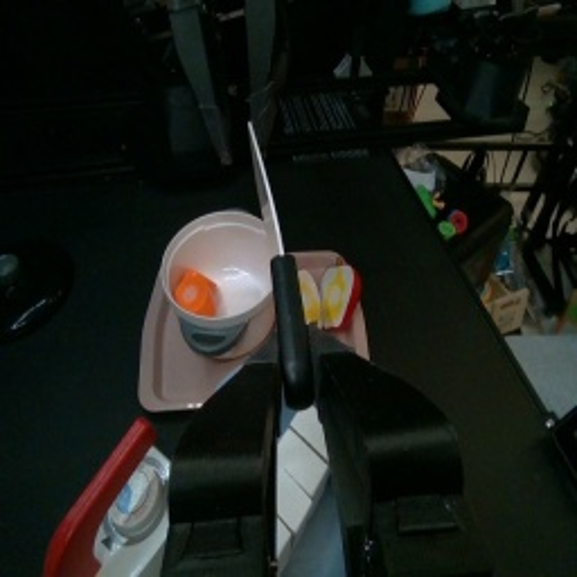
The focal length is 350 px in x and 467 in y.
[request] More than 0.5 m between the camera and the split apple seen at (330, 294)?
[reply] no
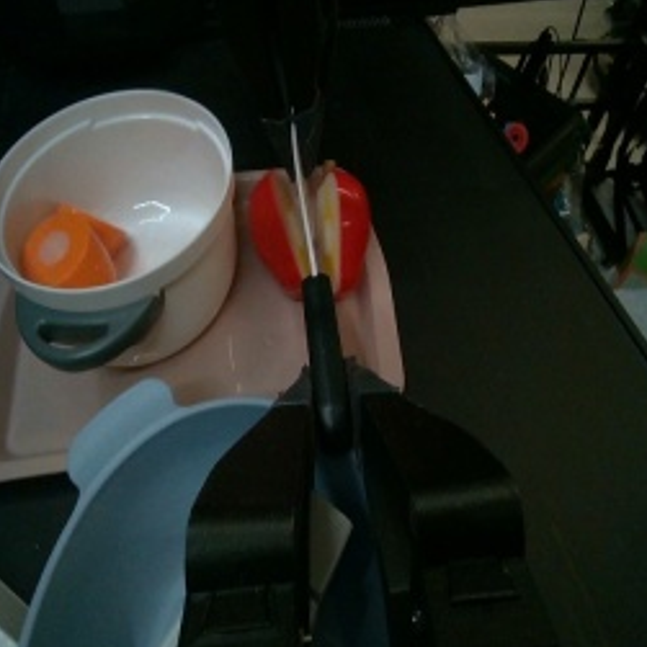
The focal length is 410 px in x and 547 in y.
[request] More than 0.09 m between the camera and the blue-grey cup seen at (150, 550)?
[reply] yes
